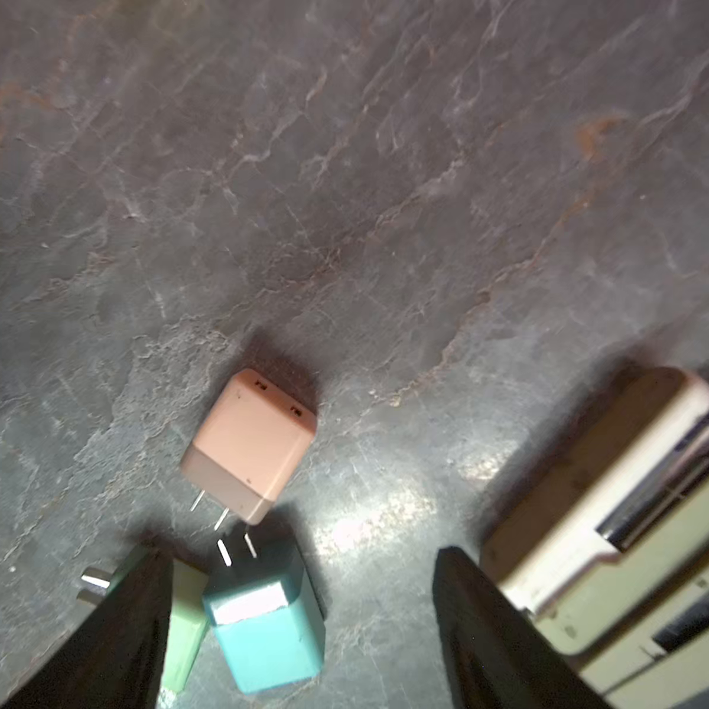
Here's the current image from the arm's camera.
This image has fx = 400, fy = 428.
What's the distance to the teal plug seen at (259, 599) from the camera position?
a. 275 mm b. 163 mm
b
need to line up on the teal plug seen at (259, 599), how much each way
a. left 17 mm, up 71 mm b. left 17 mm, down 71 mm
b
